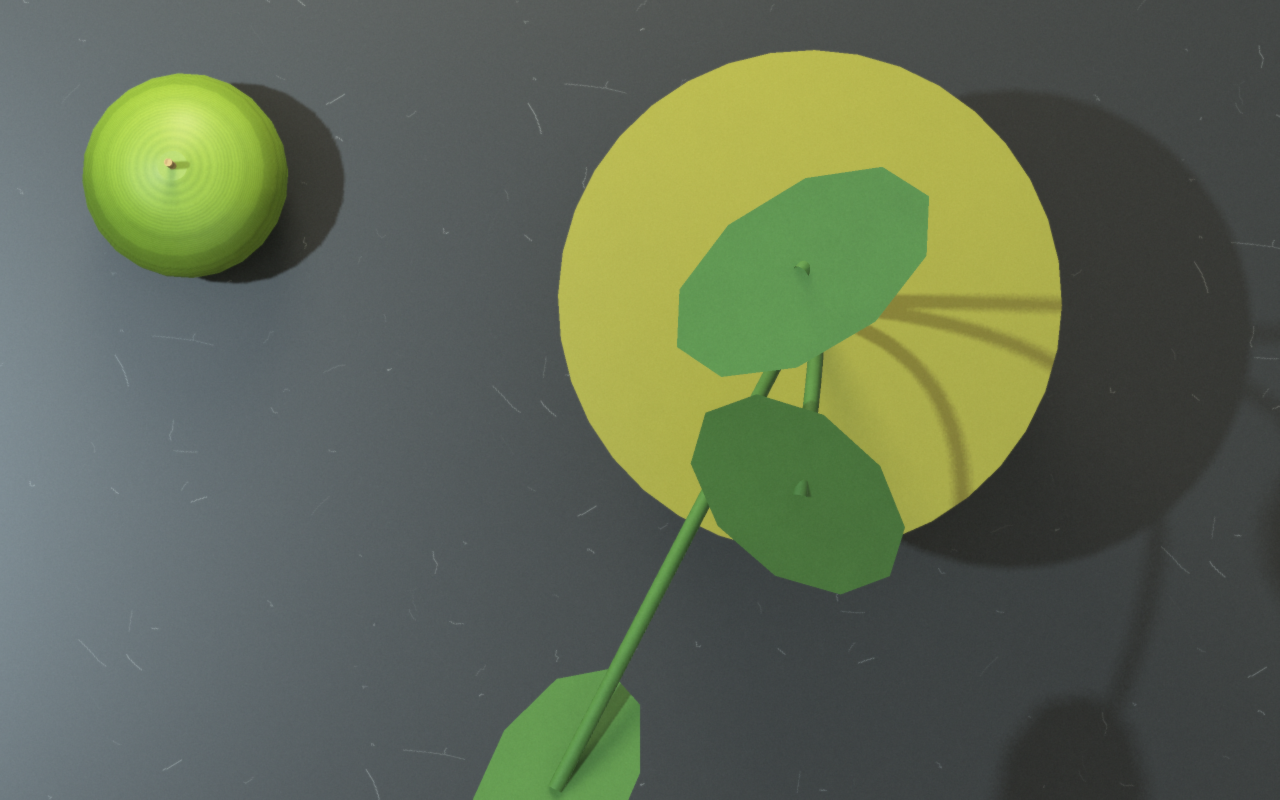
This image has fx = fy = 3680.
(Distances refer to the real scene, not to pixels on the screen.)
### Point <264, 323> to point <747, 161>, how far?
I'd say 0.7 feet.

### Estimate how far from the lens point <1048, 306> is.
About 3.6 feet from the camera.

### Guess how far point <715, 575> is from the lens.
Looks like 4.0 feet.

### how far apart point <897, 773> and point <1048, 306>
0.7 feet or so.

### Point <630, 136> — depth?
The camera is 3.6 feet from point <630, 136>.

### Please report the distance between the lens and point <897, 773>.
I'd say 4.0 feet.

